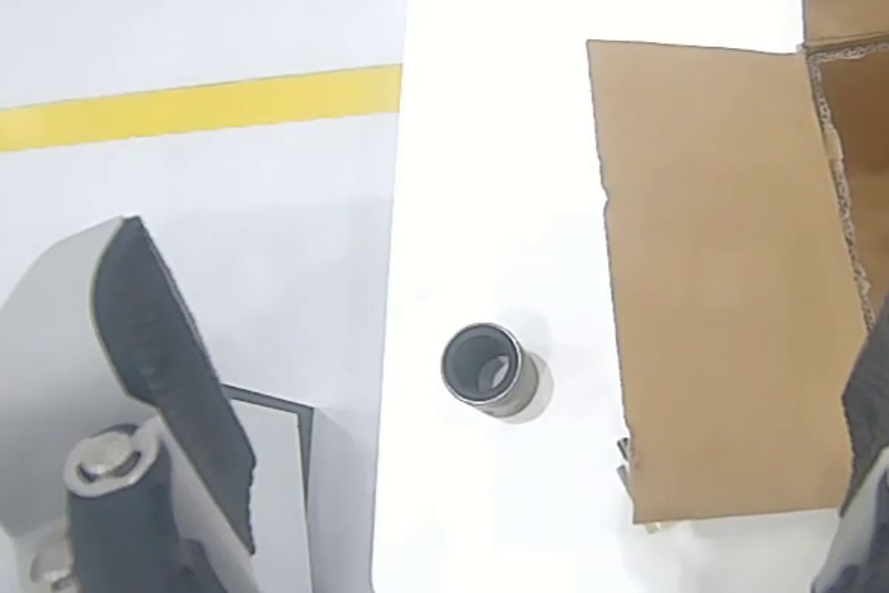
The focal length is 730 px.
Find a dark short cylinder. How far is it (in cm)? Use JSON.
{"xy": [488, 370], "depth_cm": 44.4}
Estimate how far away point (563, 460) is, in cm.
48.7
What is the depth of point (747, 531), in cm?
45.8
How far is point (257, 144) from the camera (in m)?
1.309
